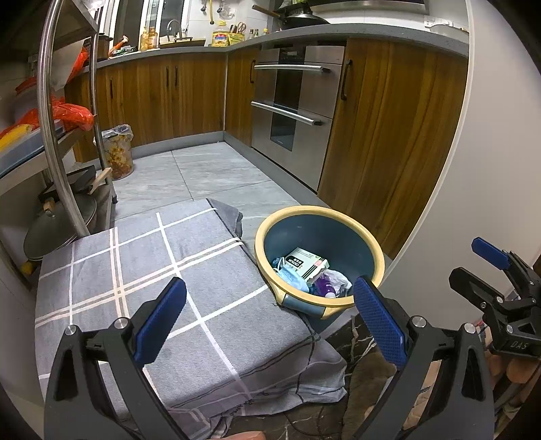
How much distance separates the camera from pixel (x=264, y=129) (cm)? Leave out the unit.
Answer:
103.7
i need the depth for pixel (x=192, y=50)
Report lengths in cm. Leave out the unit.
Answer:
97.5
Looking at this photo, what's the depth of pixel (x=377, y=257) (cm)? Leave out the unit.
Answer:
37.3
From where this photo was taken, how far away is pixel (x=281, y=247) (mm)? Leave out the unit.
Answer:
502
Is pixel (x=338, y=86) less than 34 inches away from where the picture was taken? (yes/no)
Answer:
Yes.
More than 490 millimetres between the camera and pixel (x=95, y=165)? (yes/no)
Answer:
Yes.
